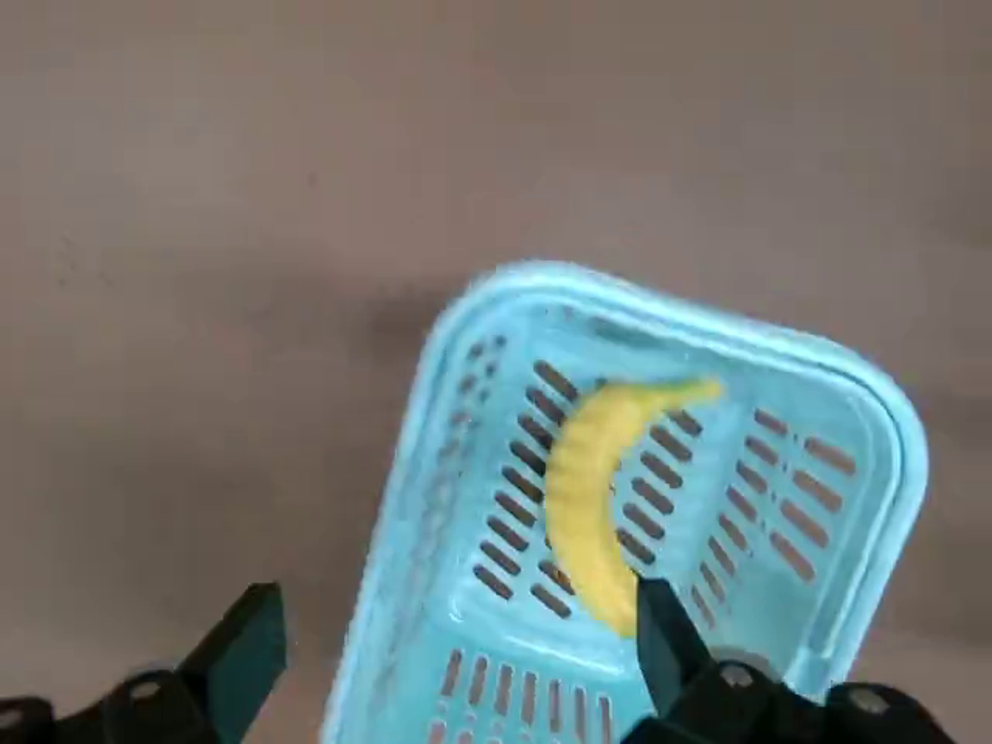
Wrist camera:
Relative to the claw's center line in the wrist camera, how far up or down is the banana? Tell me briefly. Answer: Go 0.3 centimeters up.
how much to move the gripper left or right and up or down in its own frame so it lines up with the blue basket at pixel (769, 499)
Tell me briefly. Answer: You'd move 14.4 centimeters right and 2.5 centimeters down.
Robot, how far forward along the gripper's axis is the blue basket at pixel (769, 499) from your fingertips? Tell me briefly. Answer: The blue basket: 14.2 centimeters.
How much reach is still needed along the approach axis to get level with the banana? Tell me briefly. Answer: Around 20.1 centimeters forward.
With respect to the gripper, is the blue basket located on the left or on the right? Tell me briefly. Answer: Easy: right.
